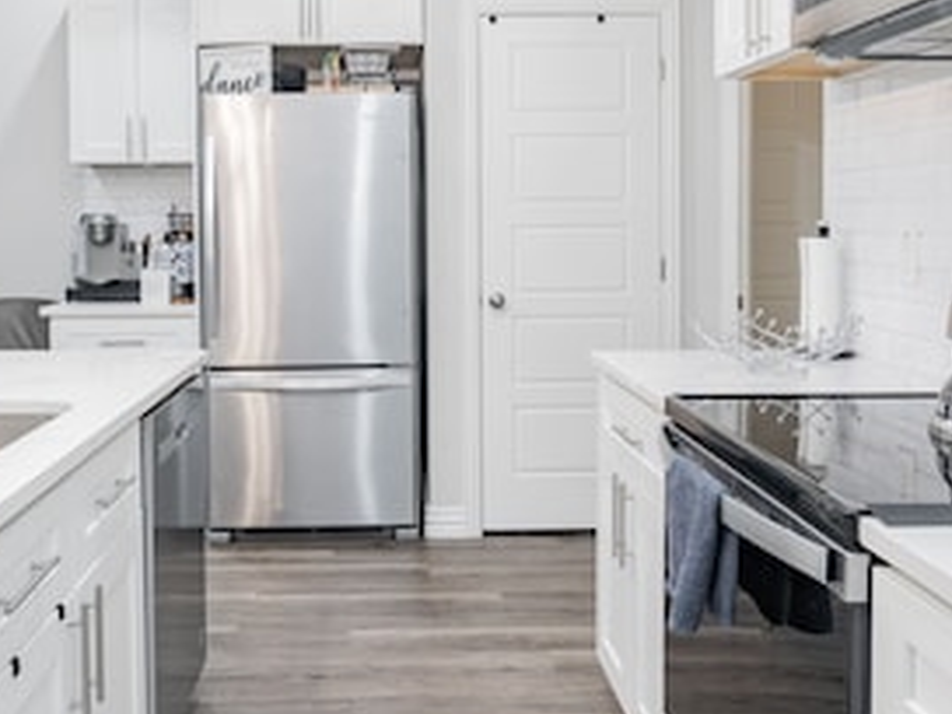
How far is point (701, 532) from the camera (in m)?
1.564
